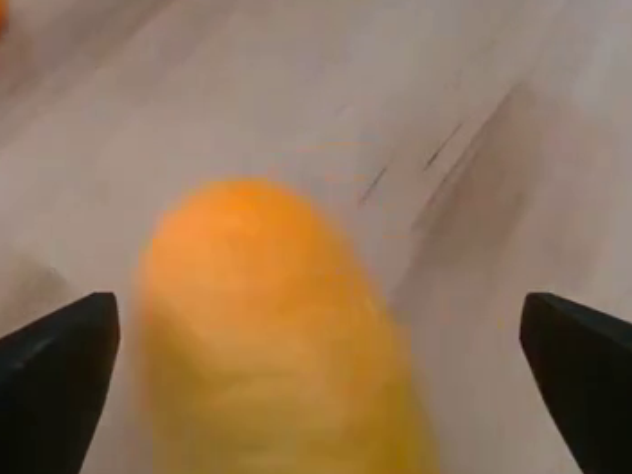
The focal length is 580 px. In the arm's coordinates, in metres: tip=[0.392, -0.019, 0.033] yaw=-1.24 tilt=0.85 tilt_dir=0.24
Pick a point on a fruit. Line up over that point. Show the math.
Fruit: pixel (268, 363)
Where the gripper would land: (314, 344)
Error right in the picture ≈ -0.010 m
Error up in the picture ≈ -0.004 m
Picture right, in the arm's axes = (cos(yaw), sin(yaw)) = (cos(-1.24), sin(-1.24)) = (0.325, -0.946)
Picture up, in the arm's axes = (-sin(yaw), cos(yaw)) = (0.946, 0.325)
Move = error right · picture right + error up · picture up = -0.010 · (0.325, -0.946) + (-0.004) · (0.946, 0.325) = (-0.007, 0.008) m
New position = tip + move = (0.392, -0.019) + (-0.007, 0.008) = (0.385, -0.011) m
Distance to move = √((-0.007)² + 0.008²) = 0.011 m
Lined up before moving (within 0.02 m)? 0.011 < 0.02, so yes
